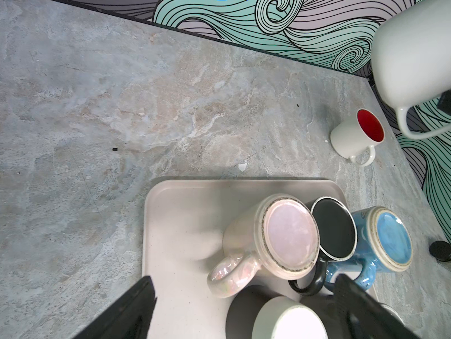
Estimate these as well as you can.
Prompt: Would the black handle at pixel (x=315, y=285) need a longer hook than the pale white mug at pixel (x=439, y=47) to pull it in to the camera?
Response: Yes.

Prompt: Horizontally in the camera view, the space between the black handle and the pale white mug lies on which side of the pale white mug, left or right?
Response: Left.

Prompt: From the camera's view, which way, left or right, would the gripper need to slide to meet the black handle?
Response: Right.

Prompt: If a depth map placed the pale white mug at the distance where the black handle really is, would the mapped distance for the pale white mug be too low or too high?
Response: Too high.

